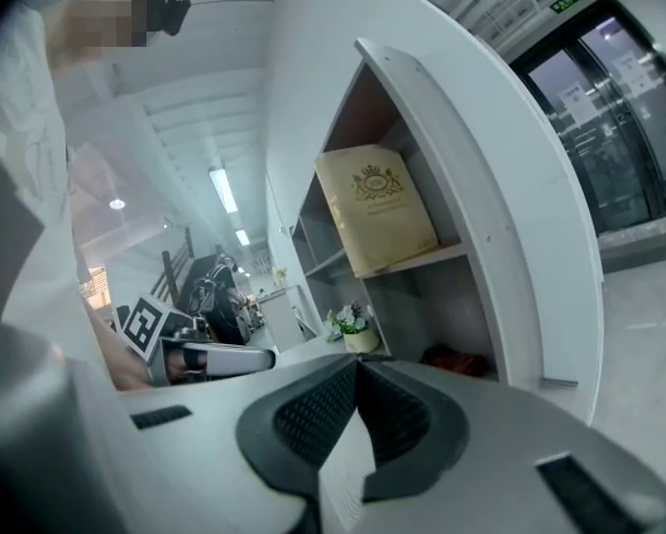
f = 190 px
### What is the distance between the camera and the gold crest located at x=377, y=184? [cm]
31 centimetres

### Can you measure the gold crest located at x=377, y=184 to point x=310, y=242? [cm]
43 centimetres

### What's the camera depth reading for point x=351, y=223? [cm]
30 centimetres

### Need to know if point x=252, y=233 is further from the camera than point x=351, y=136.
yes

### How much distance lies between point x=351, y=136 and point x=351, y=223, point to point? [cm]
20 centimetres

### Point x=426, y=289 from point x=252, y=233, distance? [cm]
403 centimetres

